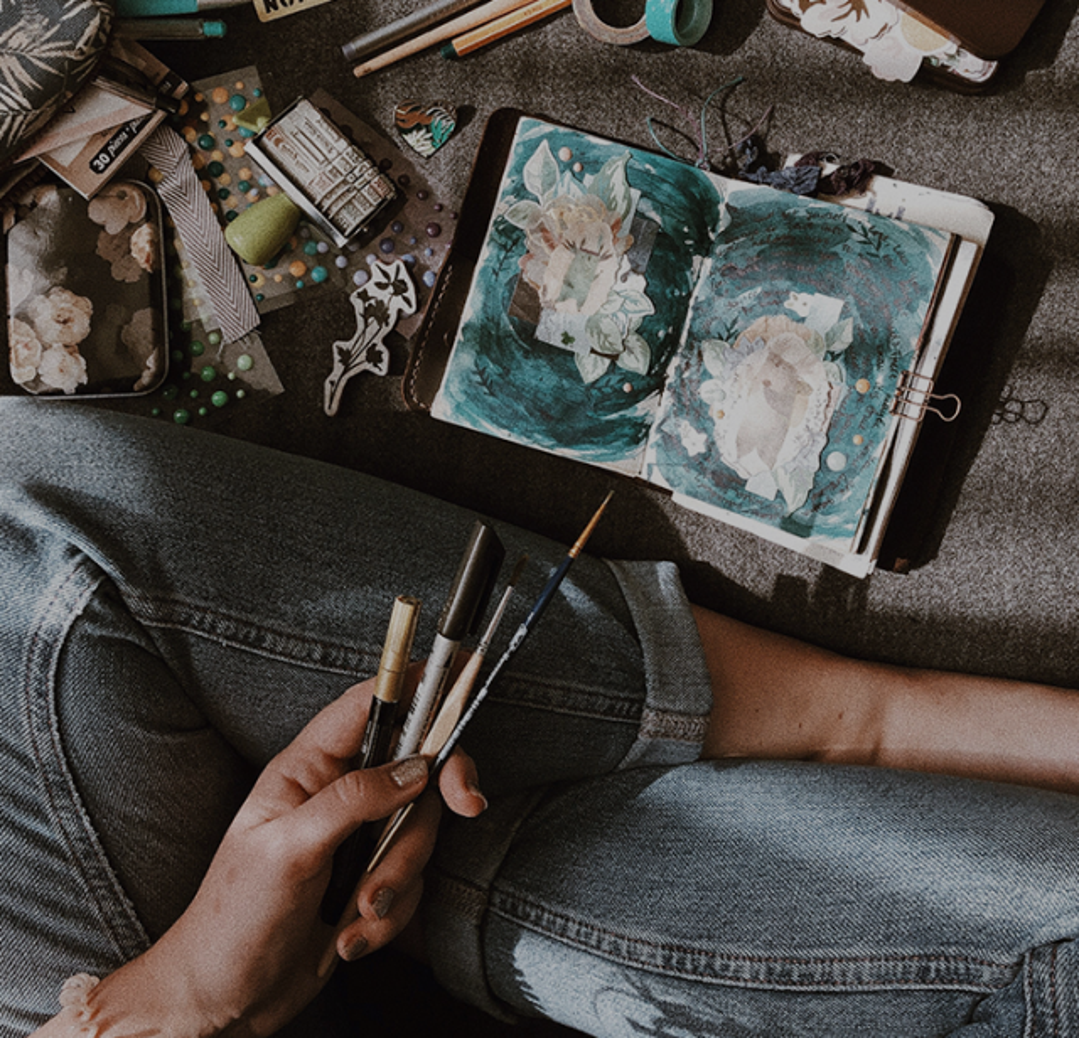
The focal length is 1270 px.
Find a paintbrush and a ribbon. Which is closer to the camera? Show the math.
Paintbrush: at (474, 703), depth: about 43.4 cm
Ribbon: at (201, 233), depth: about 59.7 cm
Compare the depths: 43.4 < 59.7
Closer to the camera: paintbrush
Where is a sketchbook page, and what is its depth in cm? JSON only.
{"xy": [796, 364], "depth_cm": 54.1}
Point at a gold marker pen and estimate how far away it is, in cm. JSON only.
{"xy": [373, 747], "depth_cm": 43.6}
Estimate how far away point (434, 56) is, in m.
0.596
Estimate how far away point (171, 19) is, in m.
0.588
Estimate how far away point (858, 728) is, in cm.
56.9
